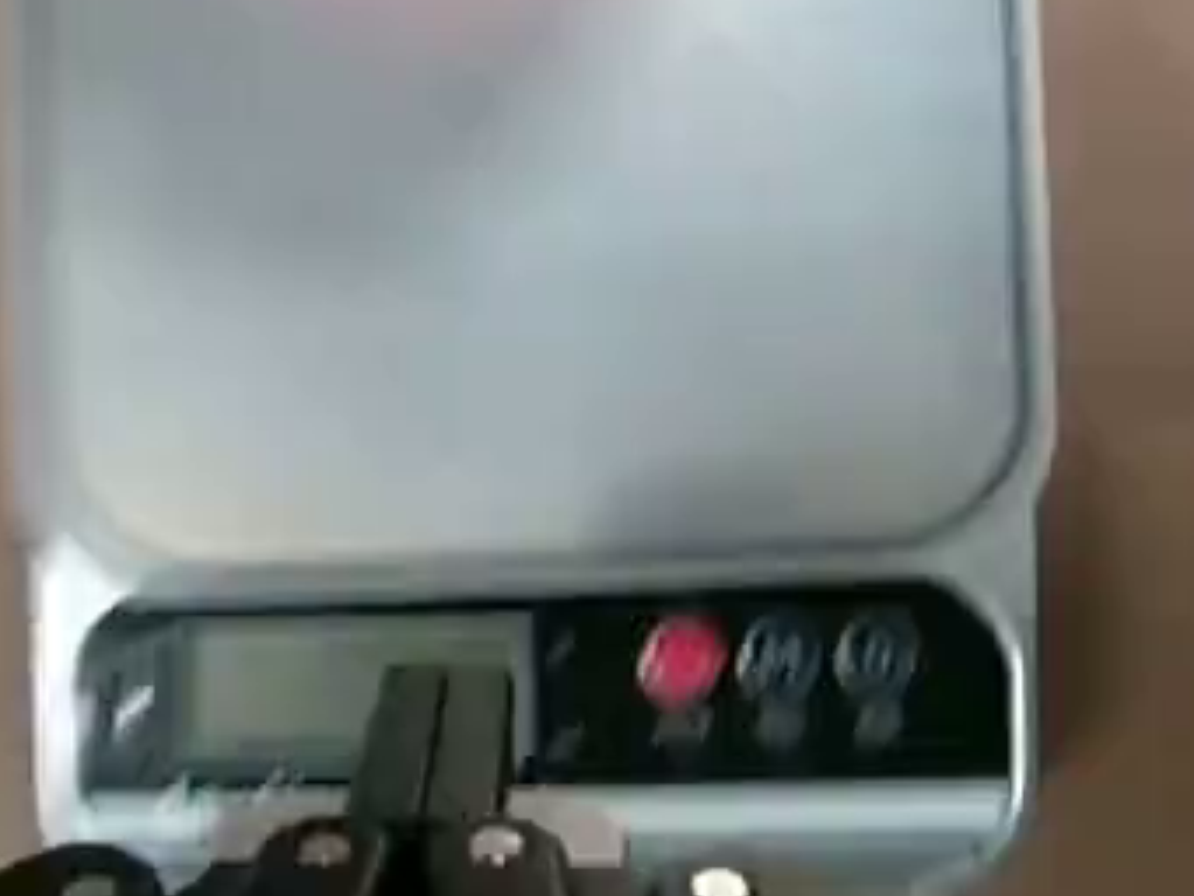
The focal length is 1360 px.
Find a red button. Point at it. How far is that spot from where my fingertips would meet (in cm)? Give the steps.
Where the fingertips would meet: at (452, 740), depth ≈ 15.6 cm
Red button: at (681, 659), depth ≈ 20.7 cm
Ahead = object depth - fingertip depth = 20.7 - 15.6 = 5.1 cm
Right of the fingertips ≈ 3.2 cm
Down from the fingertips ≈ 0.4 cm
Total distance = √(ahead² + right² + down²) = √(5.1² + 3.2² + 0.4²) = 6.0 cm
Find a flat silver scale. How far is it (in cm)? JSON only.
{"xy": [519, 197], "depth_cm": 19.2}
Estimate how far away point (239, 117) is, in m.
0.19
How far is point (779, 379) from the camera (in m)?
0.19
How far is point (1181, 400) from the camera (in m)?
0.22
